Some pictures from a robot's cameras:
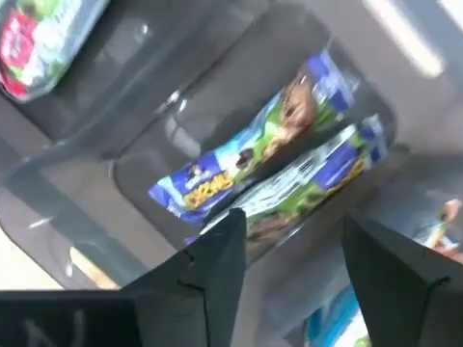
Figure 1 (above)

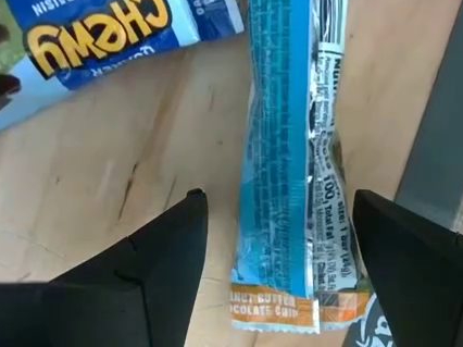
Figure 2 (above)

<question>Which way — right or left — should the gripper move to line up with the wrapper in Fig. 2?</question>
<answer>Left.</answer>
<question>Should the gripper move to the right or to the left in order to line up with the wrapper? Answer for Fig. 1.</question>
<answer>Right.</answer>
